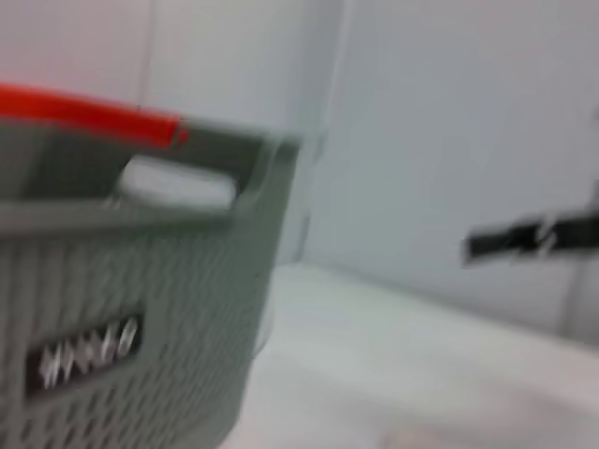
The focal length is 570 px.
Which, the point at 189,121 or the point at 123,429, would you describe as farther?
the point at 189,121

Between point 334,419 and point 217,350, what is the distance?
5.99 inches

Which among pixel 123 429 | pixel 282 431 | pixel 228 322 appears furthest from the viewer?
pixel 282 431

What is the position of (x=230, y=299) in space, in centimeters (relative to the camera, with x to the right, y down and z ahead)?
(-3.5, 4.0, 31.7)

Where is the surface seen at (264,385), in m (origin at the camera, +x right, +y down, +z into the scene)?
(-0.024, 0.127, 0.461)

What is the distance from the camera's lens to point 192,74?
0.62m

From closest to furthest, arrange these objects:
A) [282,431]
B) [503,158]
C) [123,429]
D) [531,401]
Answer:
[123,429], [282,431], [531,401], [503,158]

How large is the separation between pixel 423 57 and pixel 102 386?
717 mm

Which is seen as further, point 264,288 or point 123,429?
point 264,288

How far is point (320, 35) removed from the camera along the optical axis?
2.714 feet

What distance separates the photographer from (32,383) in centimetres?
20.8

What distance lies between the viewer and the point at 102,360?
0.773ft

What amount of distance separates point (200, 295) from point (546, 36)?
667 millimetres

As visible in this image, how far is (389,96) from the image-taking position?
85.4cm

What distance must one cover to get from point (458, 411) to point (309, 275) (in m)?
0.39

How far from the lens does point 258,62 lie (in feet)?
2.35

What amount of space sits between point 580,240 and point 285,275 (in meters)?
0.53

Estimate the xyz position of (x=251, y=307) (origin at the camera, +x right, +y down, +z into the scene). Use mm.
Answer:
(-26, 48, 345)

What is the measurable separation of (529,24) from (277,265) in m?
0.48

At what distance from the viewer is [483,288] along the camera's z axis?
0.83m

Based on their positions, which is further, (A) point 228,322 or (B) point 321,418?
(B) point 321,418

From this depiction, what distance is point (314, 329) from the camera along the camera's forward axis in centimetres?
61.2

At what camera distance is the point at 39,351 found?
0.680 ft
